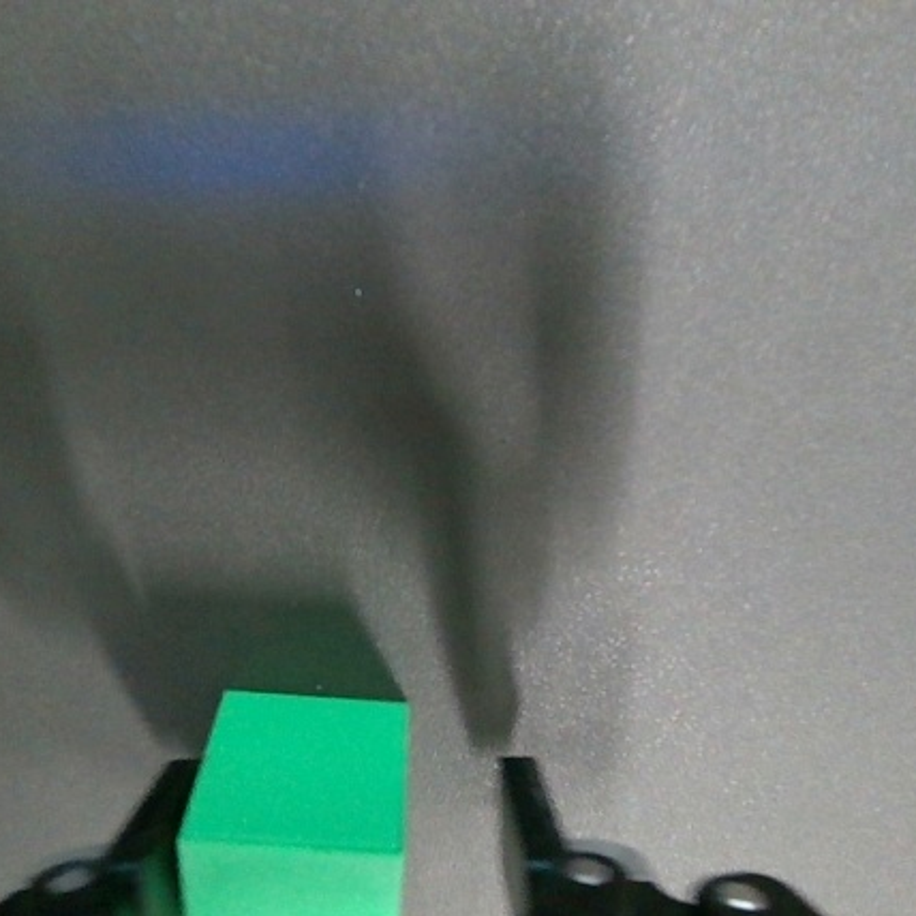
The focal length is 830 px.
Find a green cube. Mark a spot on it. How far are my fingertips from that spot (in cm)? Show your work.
Where the fingertips would meet: at (354, 836), depth: about 16.4 cm
Green cube: at (296, 835), depth: about 12.3 cm
Forward = object depth - fingertip depth = 12.3 - 16.4 = -4.1 cm
Right of the fingertips: about -0.6 cm
Down from the fingertips: about -1.6 cm
Straight-line distance = sqrt(forward^2 + right^2 + down^2) = sqrt((-4.1)^2 + (-0.6)^2 + (-1.6)^2) = 4.4 cm
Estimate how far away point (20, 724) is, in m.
0.156
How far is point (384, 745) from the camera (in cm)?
14.1
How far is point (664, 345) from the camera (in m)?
0.119
